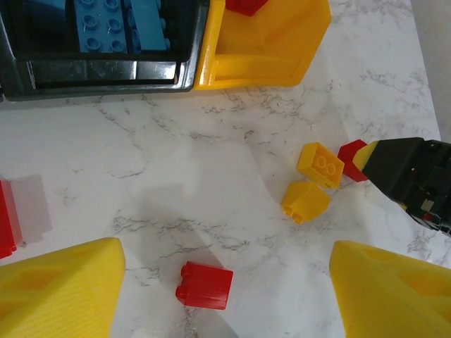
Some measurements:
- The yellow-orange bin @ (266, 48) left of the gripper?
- Nope.
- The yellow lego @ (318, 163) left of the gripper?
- Nope.
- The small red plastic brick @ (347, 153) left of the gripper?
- Nope.
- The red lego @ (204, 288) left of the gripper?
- Yep.
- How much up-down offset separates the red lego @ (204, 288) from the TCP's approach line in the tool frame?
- 12.0 cm down.
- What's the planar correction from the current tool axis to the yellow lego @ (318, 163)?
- 9.6 cm right, 6.8 cm down.
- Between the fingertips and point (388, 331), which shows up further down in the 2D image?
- Point (388, 331).
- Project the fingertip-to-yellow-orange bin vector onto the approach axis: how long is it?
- 25.0 cm.
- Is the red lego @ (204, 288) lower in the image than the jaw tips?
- Yep.
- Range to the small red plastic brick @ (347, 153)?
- 33.0 cm.
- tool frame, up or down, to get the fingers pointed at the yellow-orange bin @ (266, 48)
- Up.
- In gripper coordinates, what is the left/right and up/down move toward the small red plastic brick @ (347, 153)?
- 14.2 cm right, 7.4 cm down.
